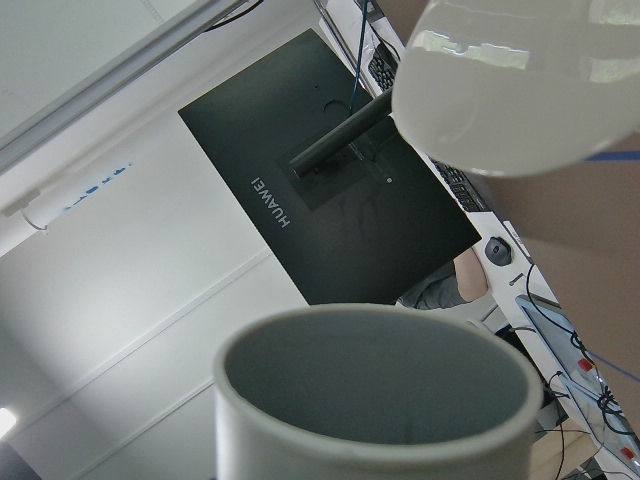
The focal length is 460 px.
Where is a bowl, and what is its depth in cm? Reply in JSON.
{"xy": [499, 99], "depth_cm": 11.9}
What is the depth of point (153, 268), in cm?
249.5
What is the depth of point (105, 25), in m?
0.593
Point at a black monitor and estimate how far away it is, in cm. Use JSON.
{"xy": [330, 190], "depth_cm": 82.4}
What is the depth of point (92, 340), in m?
2.471
